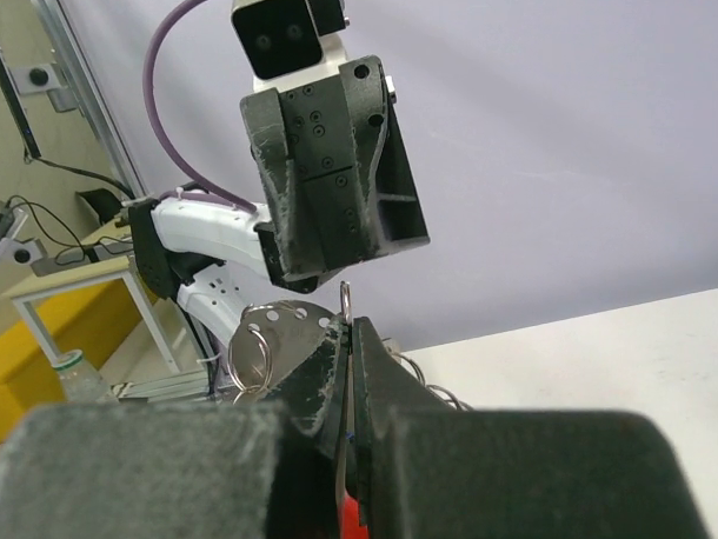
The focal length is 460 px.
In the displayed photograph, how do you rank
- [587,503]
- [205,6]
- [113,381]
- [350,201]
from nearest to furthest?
[587,503] < [350,201] < [205,6] < [113,381]

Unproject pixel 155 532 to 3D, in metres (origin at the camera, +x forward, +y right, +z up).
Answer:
(0.028, -0.013, -0.017)

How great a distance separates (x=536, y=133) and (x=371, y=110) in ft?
1.904

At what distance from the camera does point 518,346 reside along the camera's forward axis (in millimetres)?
746

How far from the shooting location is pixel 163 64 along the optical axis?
2.199 ft

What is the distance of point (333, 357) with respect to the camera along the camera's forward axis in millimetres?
106

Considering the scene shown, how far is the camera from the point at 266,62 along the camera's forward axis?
25.6cm

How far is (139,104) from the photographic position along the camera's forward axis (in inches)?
27.34

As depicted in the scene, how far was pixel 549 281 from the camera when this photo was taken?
823 mm

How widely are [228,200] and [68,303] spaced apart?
2682mm

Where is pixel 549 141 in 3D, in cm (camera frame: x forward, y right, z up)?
(72.1, 29.9, 20.1)

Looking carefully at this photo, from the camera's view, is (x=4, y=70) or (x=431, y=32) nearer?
(x=4, y=70)

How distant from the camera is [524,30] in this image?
0.654 m

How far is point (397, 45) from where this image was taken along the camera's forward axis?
0.665 metres

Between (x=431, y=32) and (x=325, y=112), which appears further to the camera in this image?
(x=431, y=32)

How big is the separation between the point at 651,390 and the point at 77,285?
2.106 metres

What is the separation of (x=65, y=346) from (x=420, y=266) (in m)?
2.299

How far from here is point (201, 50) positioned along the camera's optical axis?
0.662m

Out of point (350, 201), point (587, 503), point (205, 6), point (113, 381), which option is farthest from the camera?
point (113, 381)

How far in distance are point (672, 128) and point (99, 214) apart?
3.627 m

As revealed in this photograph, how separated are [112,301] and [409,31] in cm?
274.5

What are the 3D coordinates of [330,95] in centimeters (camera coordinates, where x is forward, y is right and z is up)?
(24.2, -1.5, 9.2)

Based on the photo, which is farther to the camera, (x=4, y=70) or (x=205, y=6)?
(x=205, y=6)
